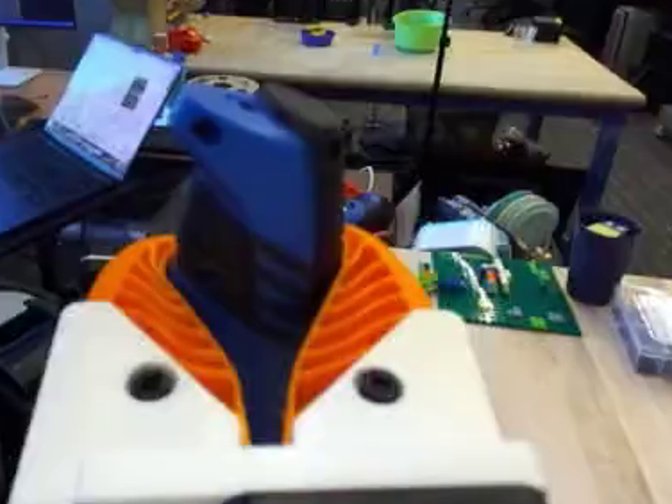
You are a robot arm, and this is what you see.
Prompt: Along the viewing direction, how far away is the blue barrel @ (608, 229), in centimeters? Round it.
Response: It's roughly 79 cm from the lens.

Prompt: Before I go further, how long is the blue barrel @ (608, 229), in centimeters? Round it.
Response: I'd say 12 cm.

